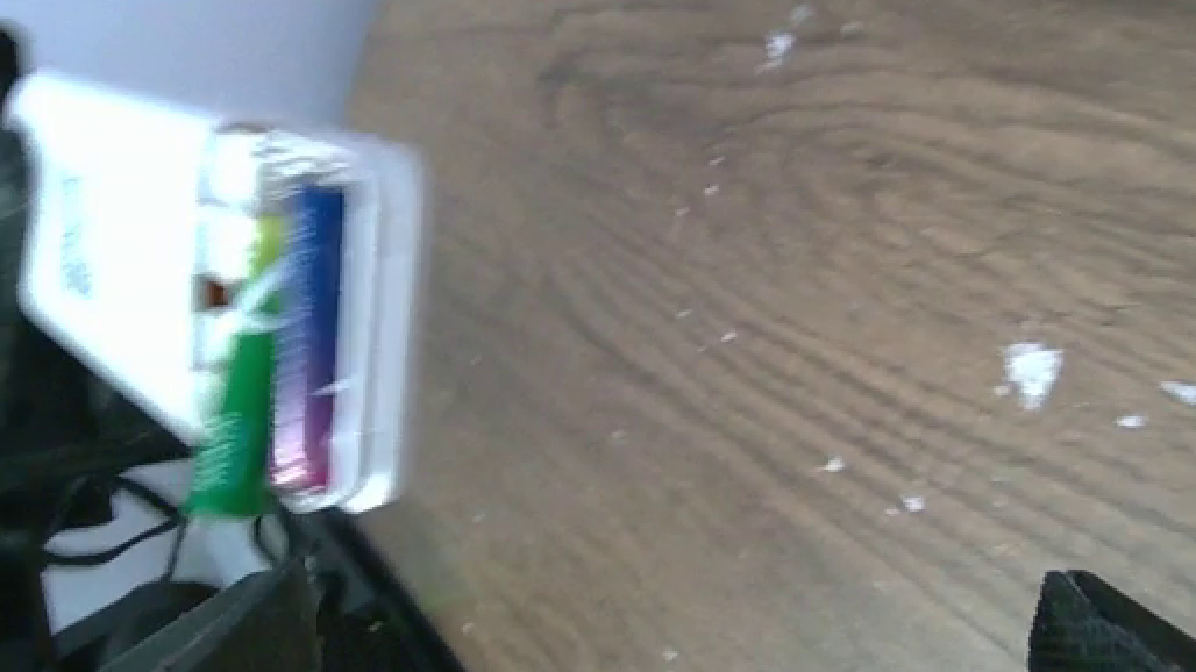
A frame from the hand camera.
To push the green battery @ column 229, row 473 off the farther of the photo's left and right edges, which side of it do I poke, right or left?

Left

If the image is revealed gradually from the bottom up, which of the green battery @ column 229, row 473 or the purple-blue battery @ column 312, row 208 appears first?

The green battery

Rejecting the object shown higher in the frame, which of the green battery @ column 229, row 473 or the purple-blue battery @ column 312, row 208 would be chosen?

The green battery

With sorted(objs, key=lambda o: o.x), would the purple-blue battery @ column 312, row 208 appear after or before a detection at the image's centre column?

Before

